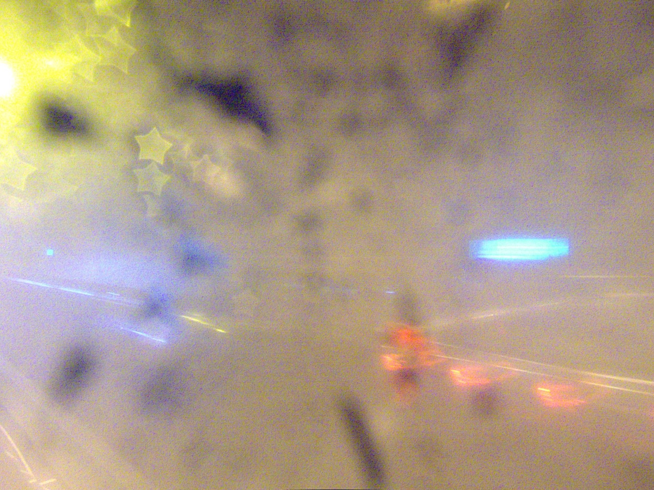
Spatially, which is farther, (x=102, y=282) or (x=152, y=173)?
(x=102, y=282)

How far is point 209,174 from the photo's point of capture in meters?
11.4

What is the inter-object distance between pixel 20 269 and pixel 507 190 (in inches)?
1213

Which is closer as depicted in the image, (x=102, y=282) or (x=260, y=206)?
(x=260, y=206)

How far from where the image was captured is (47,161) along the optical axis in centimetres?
1597

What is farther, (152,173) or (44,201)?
(44,201)

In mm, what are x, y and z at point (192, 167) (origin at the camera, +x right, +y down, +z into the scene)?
(-3823, -2164, 11767)

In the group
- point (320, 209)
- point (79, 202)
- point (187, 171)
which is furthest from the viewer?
point (79, 202)

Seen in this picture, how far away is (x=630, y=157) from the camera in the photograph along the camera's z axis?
4.98m

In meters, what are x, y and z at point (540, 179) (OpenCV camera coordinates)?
(3.06, -0.92, 5.74)

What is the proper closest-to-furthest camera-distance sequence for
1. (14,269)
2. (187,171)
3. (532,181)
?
(532,181)
(187,171)
(14,269)

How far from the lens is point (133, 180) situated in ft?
48.1

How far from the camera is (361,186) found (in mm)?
7881

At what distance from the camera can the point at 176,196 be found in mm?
12892

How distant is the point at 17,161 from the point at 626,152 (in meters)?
19.4

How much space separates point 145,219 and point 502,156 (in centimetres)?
1233

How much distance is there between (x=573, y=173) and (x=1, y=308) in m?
13.7

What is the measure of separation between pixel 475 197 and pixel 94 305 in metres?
10.2

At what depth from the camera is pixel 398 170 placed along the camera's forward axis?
24.1ft

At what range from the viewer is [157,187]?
13.6 m

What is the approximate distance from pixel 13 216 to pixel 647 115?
33.5m

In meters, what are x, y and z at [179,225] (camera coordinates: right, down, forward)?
(-4.60, -0.60, 12.89)

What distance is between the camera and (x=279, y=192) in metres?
9.57
